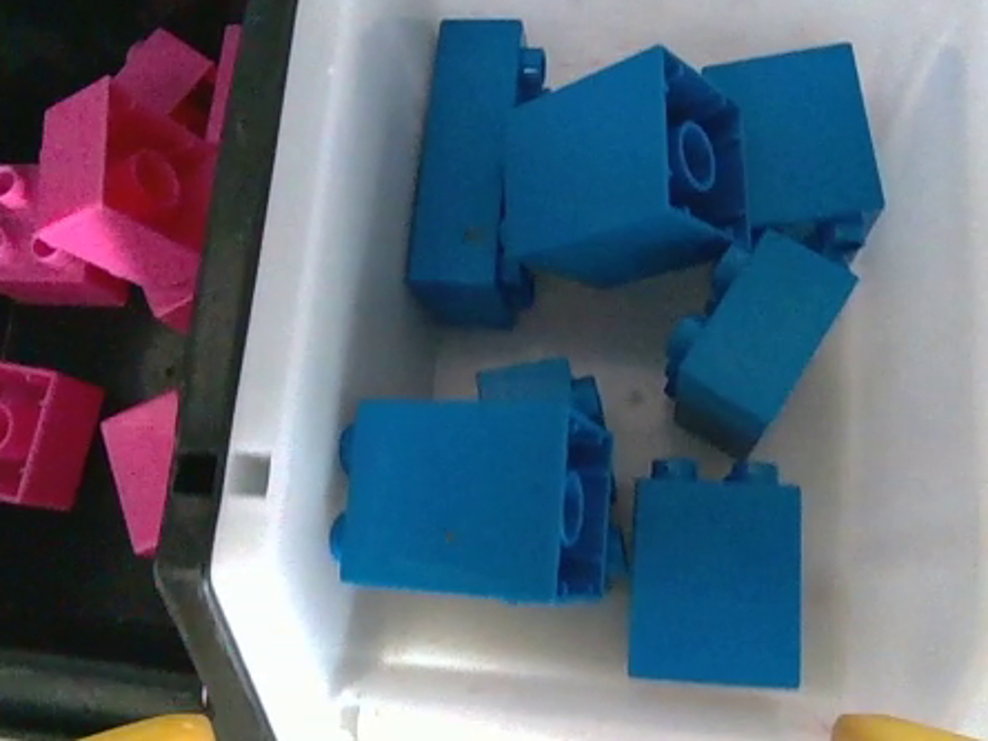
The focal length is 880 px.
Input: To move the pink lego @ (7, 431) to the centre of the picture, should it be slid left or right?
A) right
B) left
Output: A
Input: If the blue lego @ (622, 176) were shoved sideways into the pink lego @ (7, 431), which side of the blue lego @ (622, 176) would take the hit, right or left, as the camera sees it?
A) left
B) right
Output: A
